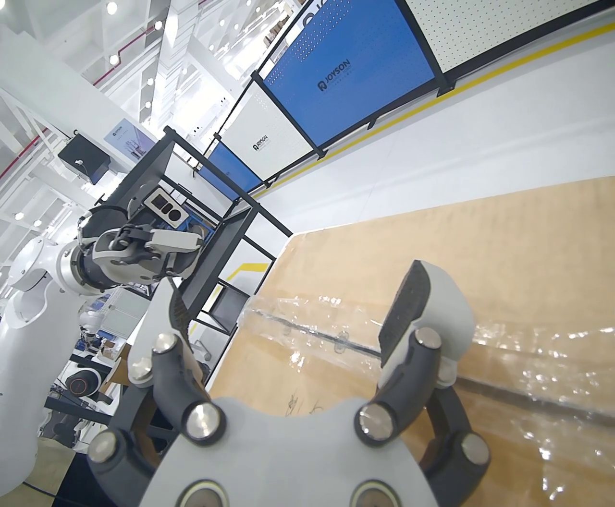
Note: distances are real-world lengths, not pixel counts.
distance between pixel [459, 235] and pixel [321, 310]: 4.4 inches
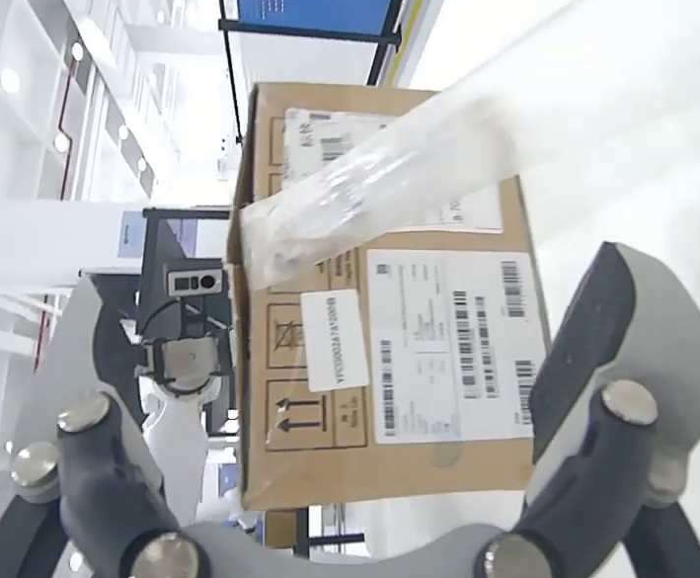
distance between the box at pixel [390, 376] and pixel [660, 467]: 7.0 inches
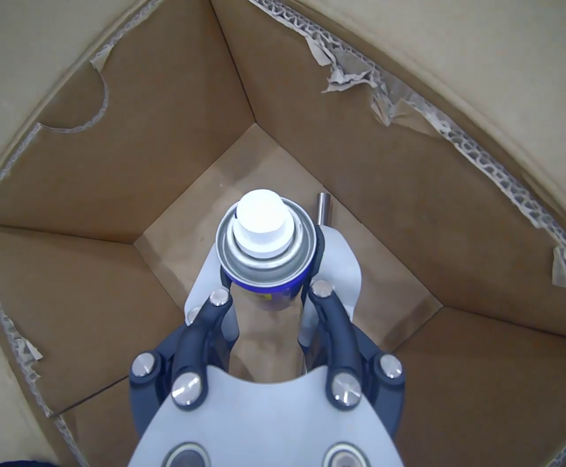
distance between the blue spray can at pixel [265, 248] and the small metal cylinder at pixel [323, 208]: 6.0 inches
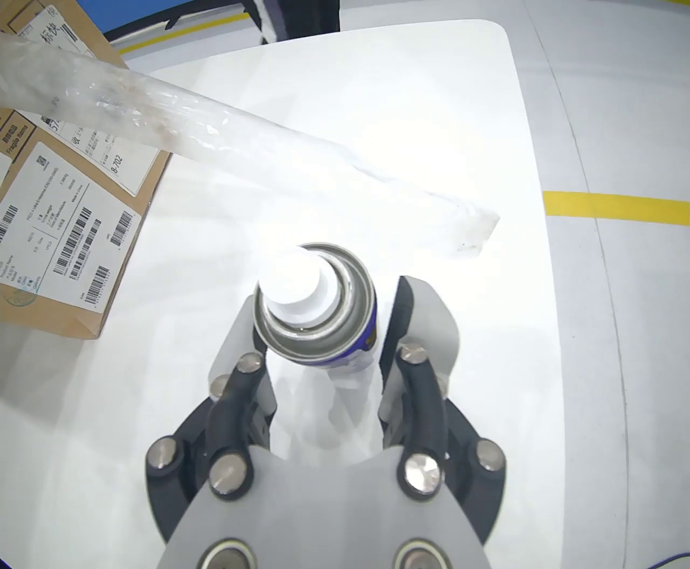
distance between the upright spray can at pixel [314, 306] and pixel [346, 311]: 0.4 inches
